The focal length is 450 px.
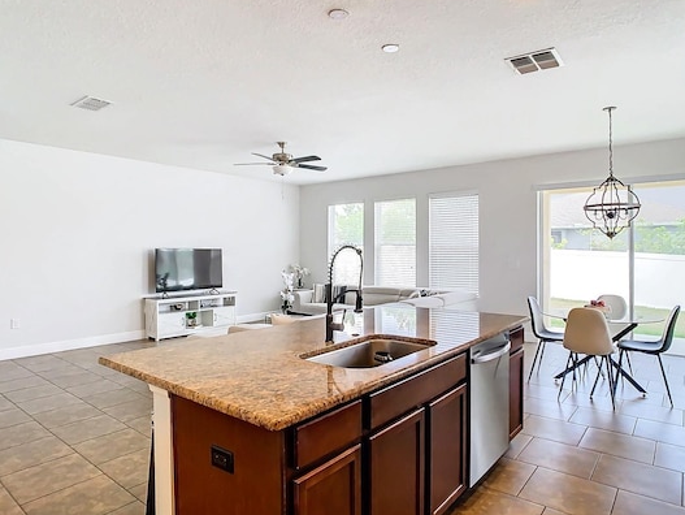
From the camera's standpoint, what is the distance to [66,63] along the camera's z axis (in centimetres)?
316

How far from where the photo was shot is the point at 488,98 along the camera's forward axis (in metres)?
3.93

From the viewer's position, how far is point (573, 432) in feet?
11.2

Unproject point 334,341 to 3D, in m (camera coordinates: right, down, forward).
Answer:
(-0.04, 0.44, 2.38)

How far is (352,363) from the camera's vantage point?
2.45 meters

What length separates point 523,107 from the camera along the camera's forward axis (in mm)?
4187

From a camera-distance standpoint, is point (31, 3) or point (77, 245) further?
point (77, 245)

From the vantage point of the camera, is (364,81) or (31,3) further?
(364,81)

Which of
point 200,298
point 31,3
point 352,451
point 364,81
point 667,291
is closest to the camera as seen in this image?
point 352,451

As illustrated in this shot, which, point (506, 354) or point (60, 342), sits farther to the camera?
point (60, 342)

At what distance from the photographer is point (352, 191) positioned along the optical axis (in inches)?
341

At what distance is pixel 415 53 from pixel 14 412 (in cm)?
436

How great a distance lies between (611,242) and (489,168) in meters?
2.01

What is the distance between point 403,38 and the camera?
2791 millimetres

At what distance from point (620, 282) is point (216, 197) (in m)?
6.44

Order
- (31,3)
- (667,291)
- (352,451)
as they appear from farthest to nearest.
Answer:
1. (667,291)
2. (31,3)
3. (352,451)

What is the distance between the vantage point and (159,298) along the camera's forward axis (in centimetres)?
688

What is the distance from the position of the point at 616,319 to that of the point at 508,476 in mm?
3419

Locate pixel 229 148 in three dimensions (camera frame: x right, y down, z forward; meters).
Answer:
(-1.53, -1.47, 5.98)

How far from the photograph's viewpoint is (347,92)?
3.79 metres

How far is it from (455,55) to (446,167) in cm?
439

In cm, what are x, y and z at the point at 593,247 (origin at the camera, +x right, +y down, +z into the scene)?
(352, -14, 623)

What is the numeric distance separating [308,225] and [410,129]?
15.5 ft
